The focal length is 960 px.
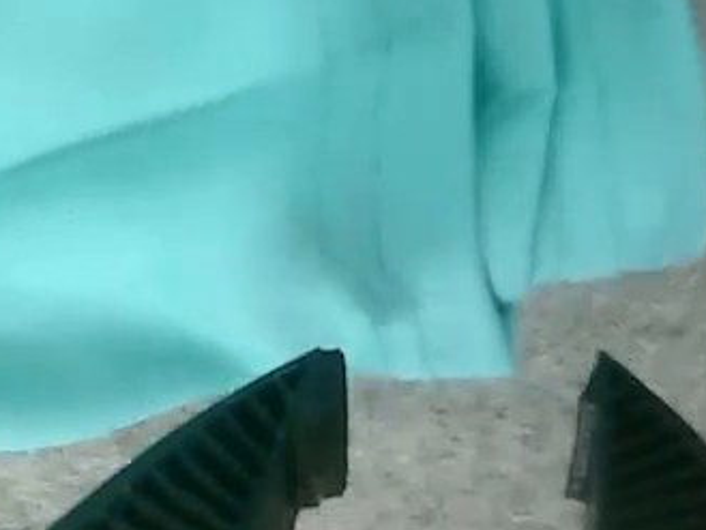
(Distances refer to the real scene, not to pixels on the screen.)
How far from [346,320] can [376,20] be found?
47 millimetres

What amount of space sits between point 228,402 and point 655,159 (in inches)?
2.41

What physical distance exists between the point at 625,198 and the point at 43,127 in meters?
0.08

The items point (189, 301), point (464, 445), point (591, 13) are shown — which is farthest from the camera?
point (464, 445)

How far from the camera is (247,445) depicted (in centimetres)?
11.2

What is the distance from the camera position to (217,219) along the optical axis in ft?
0.44

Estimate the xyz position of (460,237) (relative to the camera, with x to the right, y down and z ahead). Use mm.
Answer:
(14, -4, 129)

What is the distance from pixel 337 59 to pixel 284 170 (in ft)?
0.06

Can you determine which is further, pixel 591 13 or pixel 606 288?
pixel 606 288

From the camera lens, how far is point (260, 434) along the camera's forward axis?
0.12 meters

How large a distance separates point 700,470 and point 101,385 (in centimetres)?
9.3

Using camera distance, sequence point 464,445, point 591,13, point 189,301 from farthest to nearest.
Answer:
point 464,445
point 189,301
point 591,13

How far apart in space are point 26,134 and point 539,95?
0.223ft

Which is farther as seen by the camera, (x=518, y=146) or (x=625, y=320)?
(x=625, y=320)

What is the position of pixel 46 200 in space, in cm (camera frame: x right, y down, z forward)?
(-4.2, -0.9, 13.7)

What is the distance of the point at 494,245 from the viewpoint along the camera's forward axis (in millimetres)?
129

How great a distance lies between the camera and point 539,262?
132 mm

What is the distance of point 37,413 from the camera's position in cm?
15.7

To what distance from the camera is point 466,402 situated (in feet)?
0.54

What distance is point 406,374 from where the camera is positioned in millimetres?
152

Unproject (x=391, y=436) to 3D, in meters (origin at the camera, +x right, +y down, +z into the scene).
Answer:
(0.007, 0.030, 0.173)

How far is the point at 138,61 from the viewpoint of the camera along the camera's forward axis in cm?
12.3
